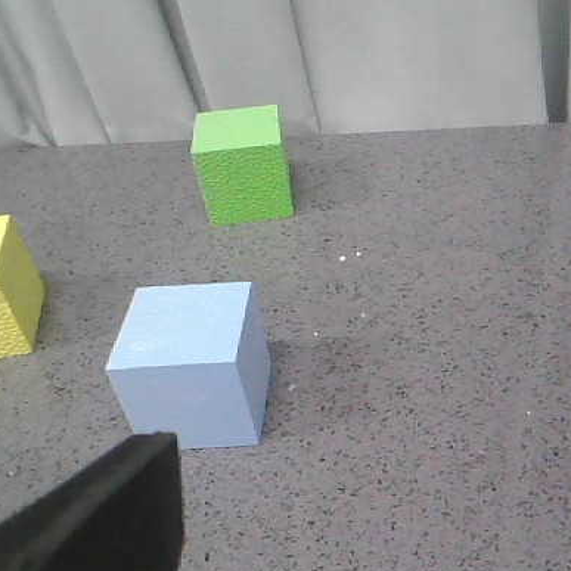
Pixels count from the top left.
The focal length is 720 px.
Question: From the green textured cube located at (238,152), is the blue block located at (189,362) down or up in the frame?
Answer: Down

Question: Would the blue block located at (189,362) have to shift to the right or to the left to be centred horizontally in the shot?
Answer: Right

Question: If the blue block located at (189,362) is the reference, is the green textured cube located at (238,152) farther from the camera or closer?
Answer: Farther

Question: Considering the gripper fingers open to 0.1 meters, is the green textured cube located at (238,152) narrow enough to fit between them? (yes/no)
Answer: Yes

